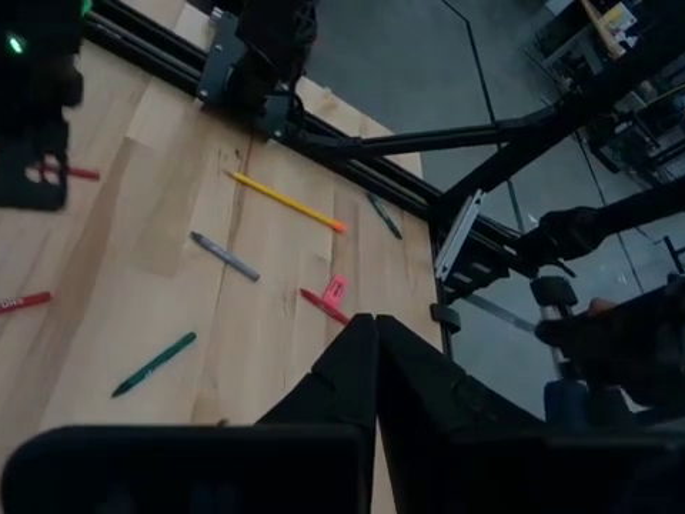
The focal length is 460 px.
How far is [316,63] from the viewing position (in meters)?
2.528

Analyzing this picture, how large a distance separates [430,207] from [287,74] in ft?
1.098

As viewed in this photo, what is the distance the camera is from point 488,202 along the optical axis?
3.031 meters

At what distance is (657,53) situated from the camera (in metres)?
0.540

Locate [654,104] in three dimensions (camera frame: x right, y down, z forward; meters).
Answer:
(3.336, -1.625, 4.938)

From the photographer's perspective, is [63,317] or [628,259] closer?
[63,317]

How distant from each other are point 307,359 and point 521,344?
7.198 ft

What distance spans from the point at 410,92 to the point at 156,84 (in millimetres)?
2756

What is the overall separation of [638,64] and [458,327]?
0.408 metres

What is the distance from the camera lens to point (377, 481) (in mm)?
486

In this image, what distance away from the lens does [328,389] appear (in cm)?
6.9

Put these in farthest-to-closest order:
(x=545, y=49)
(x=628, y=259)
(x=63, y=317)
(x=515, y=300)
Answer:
(x=545, y=49), (x=628, y=259), (x=515, y=300), (x=63, y=317)

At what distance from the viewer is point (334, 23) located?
2901 millimetres

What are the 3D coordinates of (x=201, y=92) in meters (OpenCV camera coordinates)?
(-0.178, -0.208, 0.582)

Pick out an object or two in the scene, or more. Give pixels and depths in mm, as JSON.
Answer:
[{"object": "green crayon", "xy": [154, 363], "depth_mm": 401}]

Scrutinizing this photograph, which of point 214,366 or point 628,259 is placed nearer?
point 214,366

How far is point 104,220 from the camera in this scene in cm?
44.1

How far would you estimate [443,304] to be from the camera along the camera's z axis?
70.7 centimetres
